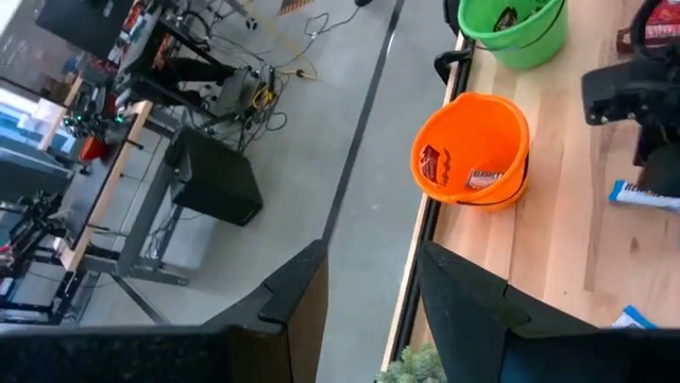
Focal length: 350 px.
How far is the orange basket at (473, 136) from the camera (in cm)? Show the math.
Real size: about 16.7 cm
Edge pixels: (415, 141), (528, 158)
Apparent size = sqrt((528 - 415)^2 + (158 - 141)^2) = 114 px
Distance from the camera = focal length * real size / apparent size = 350 * 16.7 / 114 = 51.3 cm
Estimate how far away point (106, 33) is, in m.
2.59
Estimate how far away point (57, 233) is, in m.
2.43
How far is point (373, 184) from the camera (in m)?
1.89
